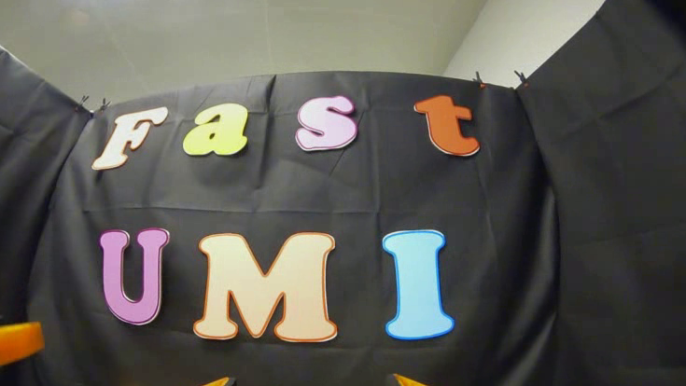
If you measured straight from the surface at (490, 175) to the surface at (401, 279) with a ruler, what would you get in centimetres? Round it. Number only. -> 48
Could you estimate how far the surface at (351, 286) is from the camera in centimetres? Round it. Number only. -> 69
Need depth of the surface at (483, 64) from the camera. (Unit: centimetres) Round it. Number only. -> 164
